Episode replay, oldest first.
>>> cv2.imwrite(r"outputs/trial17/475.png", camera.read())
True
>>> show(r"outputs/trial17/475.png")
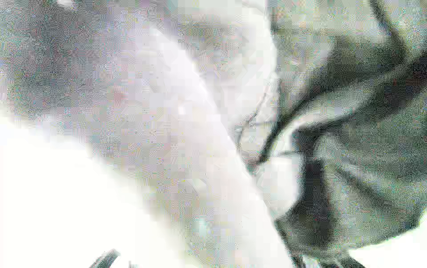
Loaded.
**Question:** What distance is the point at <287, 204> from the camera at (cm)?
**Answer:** Approx. 10.2 centimeters.

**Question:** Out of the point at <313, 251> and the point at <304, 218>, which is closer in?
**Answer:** The point at <313, 251>.

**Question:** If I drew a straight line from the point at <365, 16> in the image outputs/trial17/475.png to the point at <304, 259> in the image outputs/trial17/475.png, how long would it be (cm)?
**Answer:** Approx. 10.6 centimeters.

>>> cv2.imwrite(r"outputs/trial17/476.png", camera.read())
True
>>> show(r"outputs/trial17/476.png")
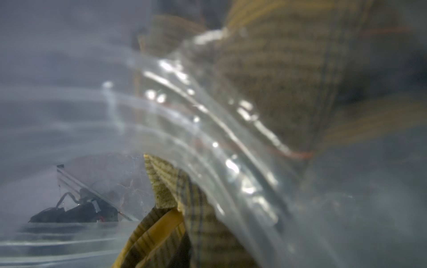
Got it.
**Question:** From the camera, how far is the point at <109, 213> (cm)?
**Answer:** Approx. 40.8 centimeters.

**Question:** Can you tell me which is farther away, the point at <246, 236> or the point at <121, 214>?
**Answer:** The point at <121, 214>.

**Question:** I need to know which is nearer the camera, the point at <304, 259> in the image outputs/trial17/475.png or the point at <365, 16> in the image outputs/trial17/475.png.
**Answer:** The point at <365, 16> in the image outputs/trial17/475.png.

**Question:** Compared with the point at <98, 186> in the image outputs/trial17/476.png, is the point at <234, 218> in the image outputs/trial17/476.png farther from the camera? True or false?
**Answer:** False.

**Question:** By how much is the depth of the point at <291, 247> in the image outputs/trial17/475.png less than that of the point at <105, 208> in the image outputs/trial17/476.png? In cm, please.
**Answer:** 32.6 centimeters.

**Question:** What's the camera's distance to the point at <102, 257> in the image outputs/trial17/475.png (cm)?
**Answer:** Approx. 6.0 centimeters.

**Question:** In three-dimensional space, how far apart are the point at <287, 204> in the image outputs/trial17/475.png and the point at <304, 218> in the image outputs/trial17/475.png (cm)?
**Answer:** Approx. 1.5 centimeters.

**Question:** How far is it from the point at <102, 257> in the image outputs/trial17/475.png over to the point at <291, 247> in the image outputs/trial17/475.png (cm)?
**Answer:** Approx. 9.7 centimeters.

